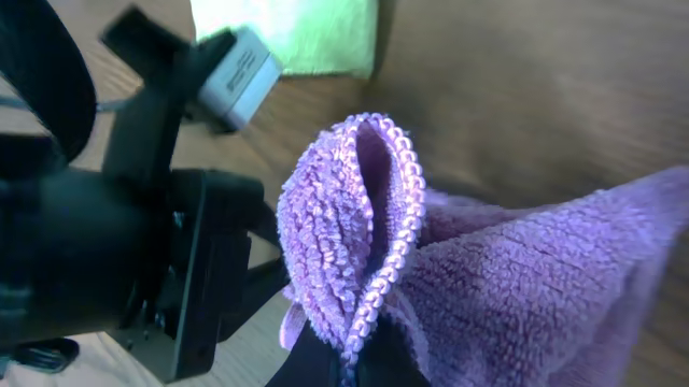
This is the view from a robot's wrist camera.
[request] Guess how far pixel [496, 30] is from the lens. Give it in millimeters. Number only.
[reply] 241
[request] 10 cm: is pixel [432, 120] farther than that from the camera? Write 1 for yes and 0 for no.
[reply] 1
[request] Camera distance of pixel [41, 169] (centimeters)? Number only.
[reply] 10
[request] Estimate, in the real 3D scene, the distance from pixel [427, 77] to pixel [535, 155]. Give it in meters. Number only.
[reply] 0.09
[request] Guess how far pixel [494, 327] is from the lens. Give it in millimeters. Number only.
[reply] 136
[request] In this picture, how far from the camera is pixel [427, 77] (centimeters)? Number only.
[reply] 25
